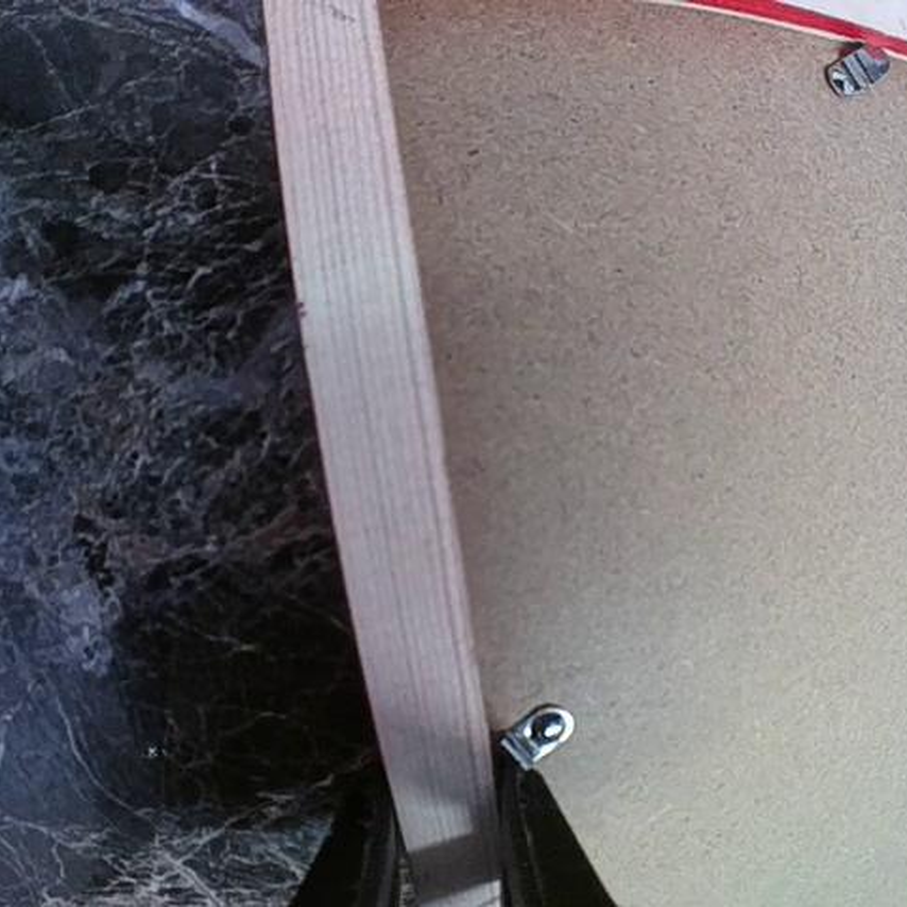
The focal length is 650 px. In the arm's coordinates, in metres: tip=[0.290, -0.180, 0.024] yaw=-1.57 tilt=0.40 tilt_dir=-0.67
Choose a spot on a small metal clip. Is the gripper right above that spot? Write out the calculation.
Small metal clip: at (547, 726)
Spot straight below the gripper: (432, 761)
Offset right in the image ≈ 0.020 m
Offset up in the image ≈ 0.006 m
Image right, in the arm's axes = (cos(yaw), sin(yaw)) = (cos(-1.57), sin(-1.57)) = (0.001, -1.000)
Image up, in the arm's axes = (-sin(yaw), cos(yaw)) = (1.000, 0.001)
Move = offset right × image right + offset up × image up = 0.020 × (0.001, -1.000) + 0.006 × (1.000, 0.001) = (0.006, -0.020) m
New position = tip + move = (0.290, -0.180) + (0.006, -0.020) = (0.296, -0.200) m
Distance to move = √(0.006² + (-0.020)²) = 0.021 m
Lined up (within 0.02 m)? 0.021 ≥ 0.02, so no
